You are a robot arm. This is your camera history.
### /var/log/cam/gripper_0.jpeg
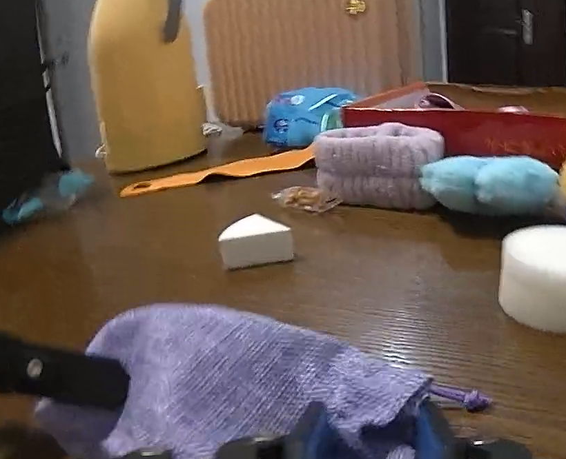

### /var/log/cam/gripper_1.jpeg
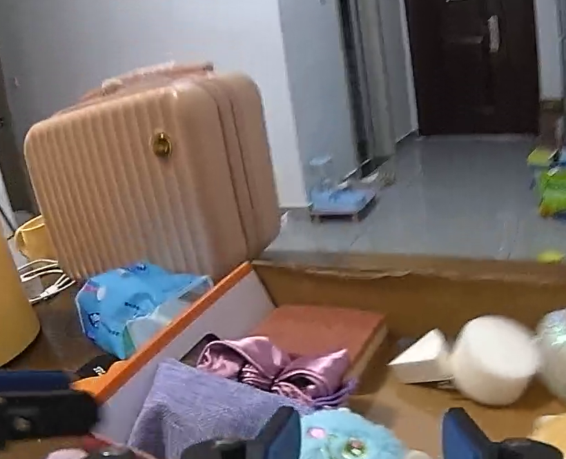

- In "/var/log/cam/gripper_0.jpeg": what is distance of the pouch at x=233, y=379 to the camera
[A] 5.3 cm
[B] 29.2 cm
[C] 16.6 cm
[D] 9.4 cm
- C
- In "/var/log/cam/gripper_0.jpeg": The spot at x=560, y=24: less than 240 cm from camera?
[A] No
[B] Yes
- A
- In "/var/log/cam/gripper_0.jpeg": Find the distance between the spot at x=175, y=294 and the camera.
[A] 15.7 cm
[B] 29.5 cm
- B
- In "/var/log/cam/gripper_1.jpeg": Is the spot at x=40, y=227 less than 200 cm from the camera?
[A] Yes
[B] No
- A
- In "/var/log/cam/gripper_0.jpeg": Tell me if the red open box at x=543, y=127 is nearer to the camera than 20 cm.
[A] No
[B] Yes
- A
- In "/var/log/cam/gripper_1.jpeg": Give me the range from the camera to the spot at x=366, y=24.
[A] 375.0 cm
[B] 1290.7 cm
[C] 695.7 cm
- A
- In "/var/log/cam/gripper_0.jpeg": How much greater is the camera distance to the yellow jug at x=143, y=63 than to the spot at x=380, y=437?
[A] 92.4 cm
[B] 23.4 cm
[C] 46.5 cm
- C
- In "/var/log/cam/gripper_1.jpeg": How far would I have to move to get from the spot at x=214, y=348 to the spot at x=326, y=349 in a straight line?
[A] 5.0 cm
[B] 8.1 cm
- B
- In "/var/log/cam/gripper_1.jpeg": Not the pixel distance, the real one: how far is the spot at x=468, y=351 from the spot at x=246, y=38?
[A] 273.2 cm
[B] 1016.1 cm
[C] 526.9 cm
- A
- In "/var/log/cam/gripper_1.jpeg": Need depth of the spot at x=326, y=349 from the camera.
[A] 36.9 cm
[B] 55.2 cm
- A
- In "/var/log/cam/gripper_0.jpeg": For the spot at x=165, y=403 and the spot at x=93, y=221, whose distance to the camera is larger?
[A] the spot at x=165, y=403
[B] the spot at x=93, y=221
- B
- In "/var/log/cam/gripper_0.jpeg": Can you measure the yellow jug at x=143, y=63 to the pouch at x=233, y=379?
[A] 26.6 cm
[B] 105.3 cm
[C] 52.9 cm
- C
